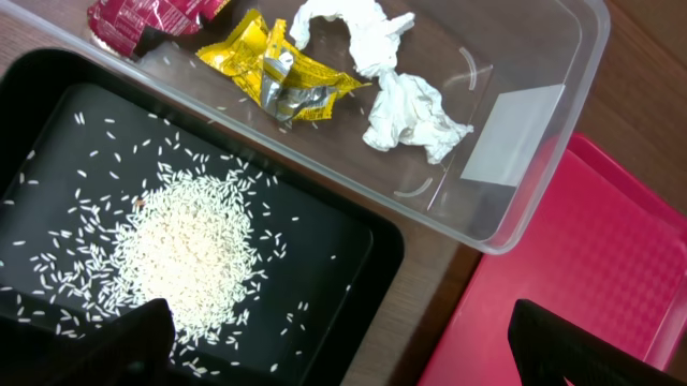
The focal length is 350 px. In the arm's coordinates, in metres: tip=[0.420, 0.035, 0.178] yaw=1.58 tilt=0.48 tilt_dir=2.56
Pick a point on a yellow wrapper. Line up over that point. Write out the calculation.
Yellow wrapper: pixel (313, 84)
Where the gripper would land: (277, 223)
Offset right in the image ≈ 0.024 m
Offset up in the image ≈ 0.103 m
Image right, in the arm's axes = (cos(yaw), sin(yaw)) = (cos(1.58), sin(1.58)) = (-0.009, 1.000)
Image up, in the arm's axes = (-sin(yaw), cos(yaw)) = (-1.000, -0.009)
Move = offset right * image right + offset up * image up = 0.024 * (-0.009, 1.000) + 0.103 * (-1.000, -0.009) = (-0.103, 0.023) m
Goal = tip + move = (0.420, 0.035) + (-0.103, 0.023) = (0.317, 0.058) m
Distance to move = sqrt((-0.103)^2 + 0.023^2) = 0.106 m
Lined up already (within 0.02 m)? 0.106 >= 0.02, so no
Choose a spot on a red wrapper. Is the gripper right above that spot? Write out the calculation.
Red wrapper: pixel (120, 17)
Where the gripper would land: (277, 223)
Offset right in the image ≈ -0.098 m
Offset up in the image ≈ 0.136 m
Image right, in the arm's axes = (cos(yaw), sin(yaw)) = (cos(1.58), sin(1.58)) = (-0.009, 1.000)
Image up, in the arm's axes = (-sin(yaw), cos(yaw)) = (-1.000, -0.009)
Move = offset right * image right + offset up * image up = -0.098 * (-0.009, 1.000) + 0.136 * (-1.000, -0.009) = (-0.135, -0.099) m
Goal = tip + move = (0.420, 0.035) + (-0.135, -0.099) = (0.285, -0.064) m
Distance to move = sqrt((-0.135)^2 + (-0.099)^2) = 0.167 m
Lined up (within 0.02 m)? 0.167 >= 0.02, so no
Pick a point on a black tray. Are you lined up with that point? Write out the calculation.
Black tray: pixel (56, 86)
Where the gripper would land: (277, 223)
Offset right in the image ≈ -0.140 m
Offset up in the image ≈ 0.094 m
Image right, in the arm's axes = (cos(yaw), sin(yaw)) = (cos(1.58), sin(1.58)) = (-0.009, 1.000)
Image up, in the arm's axes = (-sin(yaw), cos(yaw)) = (-1.000, -0.009)
Move = offset right * image right + offset up * image up = -0.140 * (-0.009, 1.000) + 0.094 * (-1.000, -0.009) = (-0.093, -0.141) m
Goal = tip + move = (0.420, 0.035) + (-0.093, -0.141) = (0.327, -0.106) m
Distance to move = sqrt((-0.093)^2 + (-0.141)^2) = 0.169 m
Lined up (within 0.02 m)? 0.169 >= 0.02, so no
